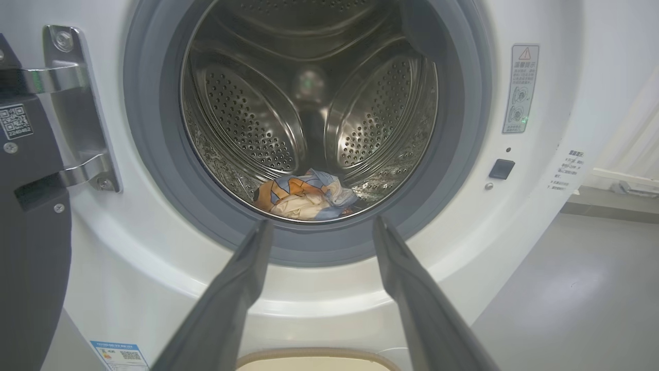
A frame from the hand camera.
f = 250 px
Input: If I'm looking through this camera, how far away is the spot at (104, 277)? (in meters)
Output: 0.267 meters or so.
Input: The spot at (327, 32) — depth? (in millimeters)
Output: Looks like 467 millimeters.
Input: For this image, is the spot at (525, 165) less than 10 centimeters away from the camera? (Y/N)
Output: N
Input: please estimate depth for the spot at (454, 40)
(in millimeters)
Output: Maybe 195 millimeters.
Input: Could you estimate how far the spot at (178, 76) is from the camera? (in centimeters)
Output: About 21.9 centimeters from the camera.
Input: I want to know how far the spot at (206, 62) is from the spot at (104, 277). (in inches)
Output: roughly 16.5 inches
